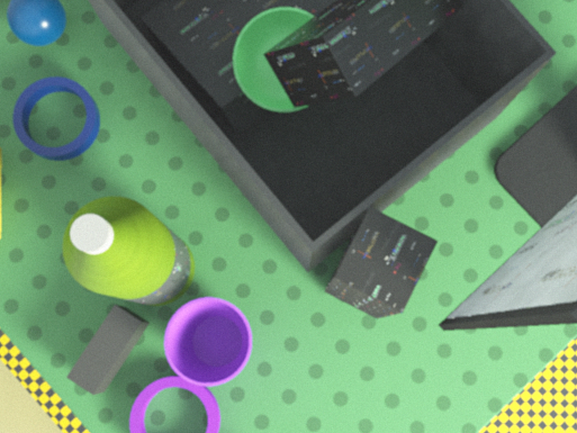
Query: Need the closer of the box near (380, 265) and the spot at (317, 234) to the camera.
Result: The box near (380, 265).
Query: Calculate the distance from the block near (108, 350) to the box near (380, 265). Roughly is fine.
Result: About 0.34 meters.
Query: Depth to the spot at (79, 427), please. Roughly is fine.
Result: About 1.62 meters.
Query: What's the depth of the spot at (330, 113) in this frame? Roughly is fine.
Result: About 0.95 meters.
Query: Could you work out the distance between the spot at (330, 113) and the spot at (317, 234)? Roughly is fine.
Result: About 0.15 meters.
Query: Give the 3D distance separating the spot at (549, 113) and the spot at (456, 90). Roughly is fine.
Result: About 0.12 meters.
